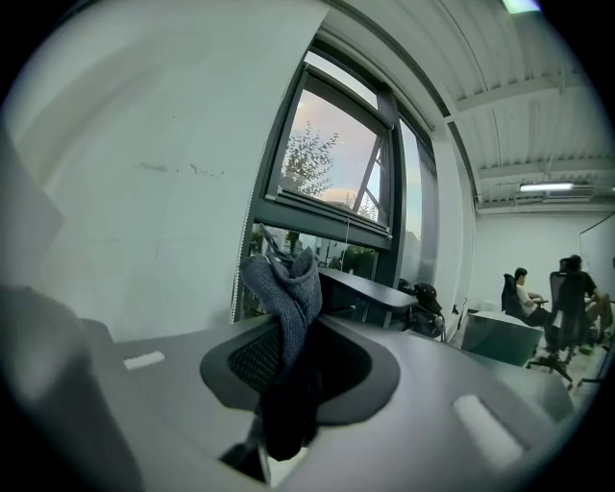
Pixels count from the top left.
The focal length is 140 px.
Q: What's the z-distance of the spot at (272, 332) from the camera in cm?
A: 8.0
Q: For the log: distance between the cloth seen at (286, 284) and the spot at (328, 195) in cm?
A: 59.4
Q: please estimate depth for the spot at (186, 220)
(Unit: cm)
A: 14.0
Q: What's the depth to the spot at (328, 195) in cm?
A: 62.7
Q: Is the spot at (336, 210) in front of the cloth seen at (286, 284), as seen from the camera?
A: no
